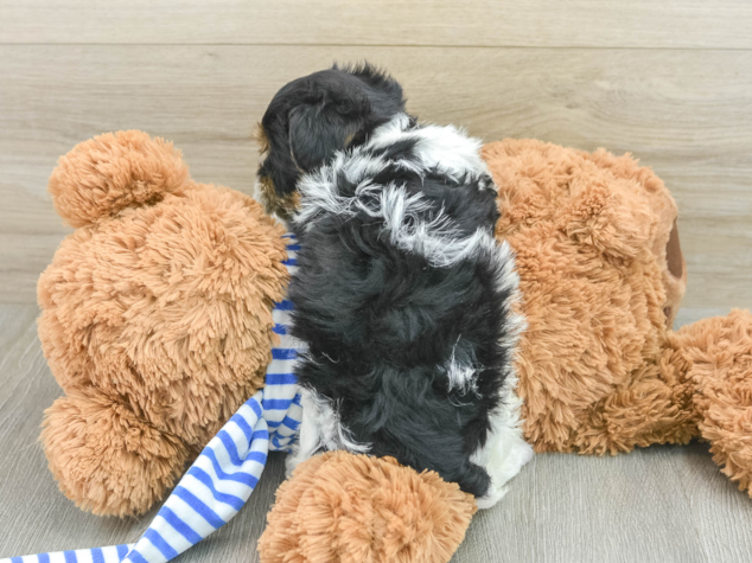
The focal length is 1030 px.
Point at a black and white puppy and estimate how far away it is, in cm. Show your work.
Position in the image: (396, 282)
Endpoints: (332, 69), (482, 506)
Span in pixels = sqrt((482 - 332)**2 + (506 - 69)**2) = 462 px
Actual span ~ 25.6 cm
Depth = focal length * actual span / span in pixels = 1030 * 25.6 / 462 = 57.1 cm
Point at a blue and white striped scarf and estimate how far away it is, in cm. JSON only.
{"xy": [169, 524], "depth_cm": 57.7}
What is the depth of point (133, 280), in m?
0.58
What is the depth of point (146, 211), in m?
0.61
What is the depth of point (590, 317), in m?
0.63
